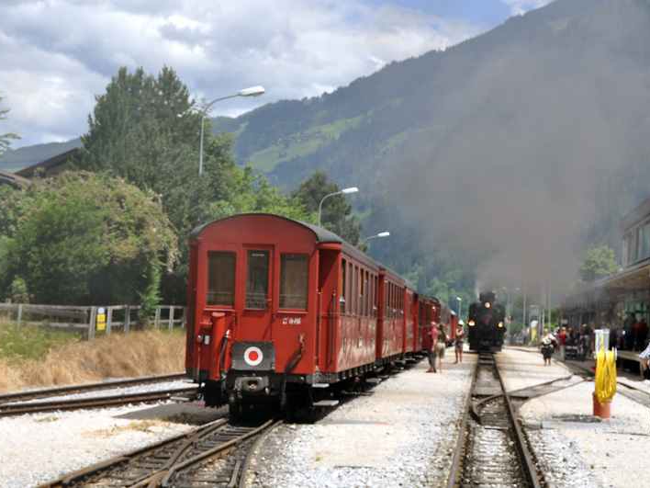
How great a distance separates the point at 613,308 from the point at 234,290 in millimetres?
43486

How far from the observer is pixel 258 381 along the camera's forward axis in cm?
1281

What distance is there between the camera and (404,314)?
25.9m

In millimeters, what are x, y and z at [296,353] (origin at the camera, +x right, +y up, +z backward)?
(-435, -1696, -12987)

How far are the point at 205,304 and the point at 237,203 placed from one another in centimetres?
4917

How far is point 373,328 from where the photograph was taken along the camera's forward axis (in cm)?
1854

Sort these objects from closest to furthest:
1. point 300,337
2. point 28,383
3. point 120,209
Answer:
1. point 300,337
2. point 28,383
3. point 120,209

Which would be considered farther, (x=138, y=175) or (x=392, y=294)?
(x=138, y=175)

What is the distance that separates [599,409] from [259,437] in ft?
24.7

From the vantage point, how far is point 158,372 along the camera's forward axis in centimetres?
2377

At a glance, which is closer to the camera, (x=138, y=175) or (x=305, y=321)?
(x=305, y=321)

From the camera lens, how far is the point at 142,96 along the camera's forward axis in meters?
59.7

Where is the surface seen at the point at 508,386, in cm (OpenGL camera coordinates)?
(530, -412, -2418)

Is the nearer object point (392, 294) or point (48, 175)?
point (392, 294)

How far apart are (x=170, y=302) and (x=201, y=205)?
5.04m

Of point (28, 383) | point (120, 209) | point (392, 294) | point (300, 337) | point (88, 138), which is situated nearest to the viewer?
point (300, 337)

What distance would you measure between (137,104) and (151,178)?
2099cm

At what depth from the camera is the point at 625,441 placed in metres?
12.8

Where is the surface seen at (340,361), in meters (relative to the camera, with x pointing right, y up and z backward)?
(0.25, -1.98, -14.07)

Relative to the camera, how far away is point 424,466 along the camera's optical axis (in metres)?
9.97

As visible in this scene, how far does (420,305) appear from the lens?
33132mm

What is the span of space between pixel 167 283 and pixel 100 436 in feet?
88.3

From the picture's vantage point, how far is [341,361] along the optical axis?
1417cm
